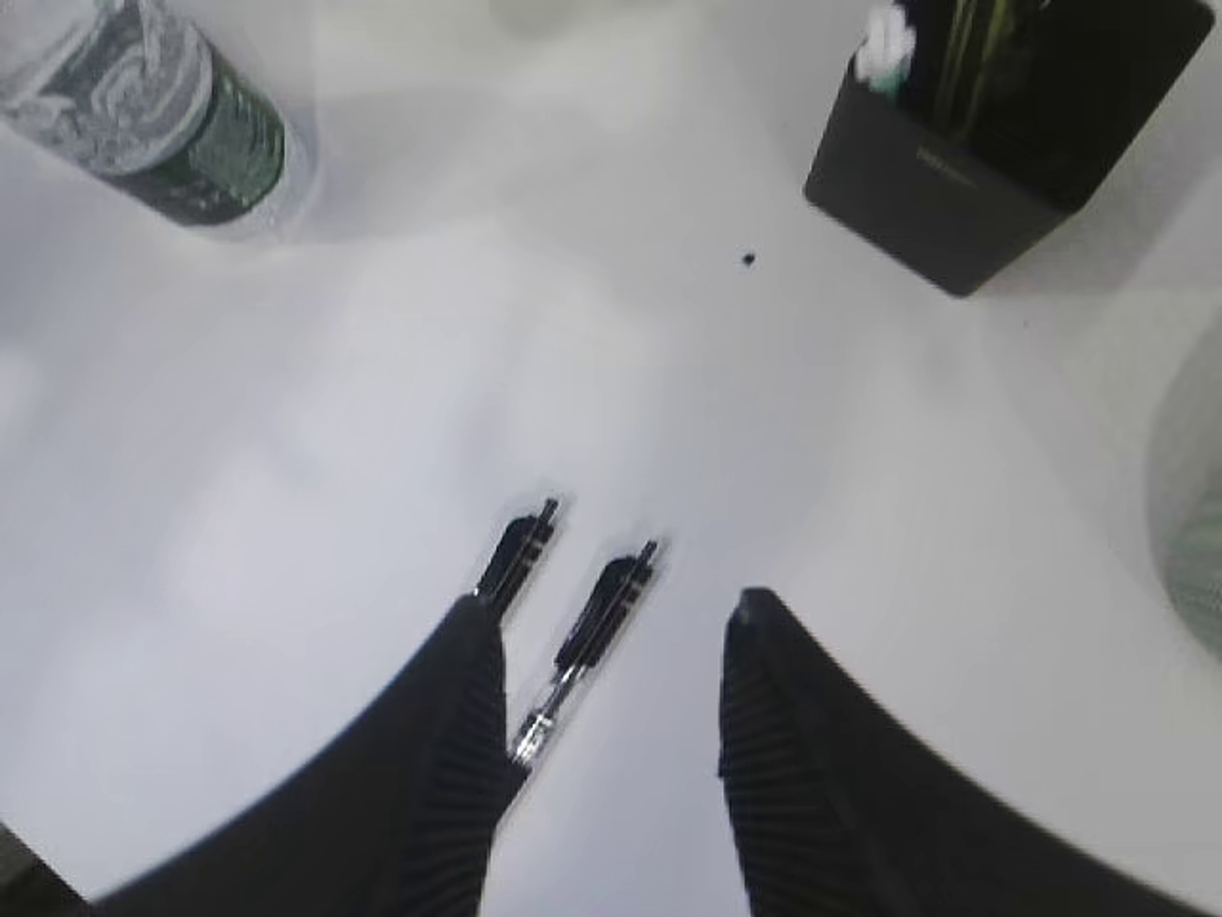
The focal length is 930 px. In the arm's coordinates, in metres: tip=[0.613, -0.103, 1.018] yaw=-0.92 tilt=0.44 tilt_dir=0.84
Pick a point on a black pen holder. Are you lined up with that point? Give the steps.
Black pen holder: at (957, 184)
Where the gripper would land: (649, 495)
Error right in the image ≈ 0.091 m
Error up in the image ≈ 0.094 m
Image right, in the arm's axes = (cos(yaw), sin(yaw)) = (cos(-0.92), sin(-0.92)) = (0.606, -0.796)
Image up, in the arm's axes = (-sin(yaw), cos(yaw)) = (0.796, 0.606)
Move = error right × image right + error up × image up = 0.091 × (0.606, -0.796) + 0.094 × (0.796, 0.606) = (0.130, -0.015) m
New position = tip + move = (0.613, -0.103) + (0.130, -0.015) = (0.743, -0.118) m
Length of the move = √(0.130² + (-0.015)²) = 0.131 m
Lined up (within 0.02 m)? 0.131 ≥ 0.02, so no
